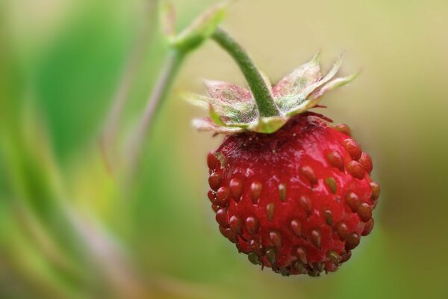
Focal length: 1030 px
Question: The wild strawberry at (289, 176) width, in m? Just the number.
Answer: 0.011

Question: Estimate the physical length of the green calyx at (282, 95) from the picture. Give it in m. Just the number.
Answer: 0.012

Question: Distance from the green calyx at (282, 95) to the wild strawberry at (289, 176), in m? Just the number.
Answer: 0.007

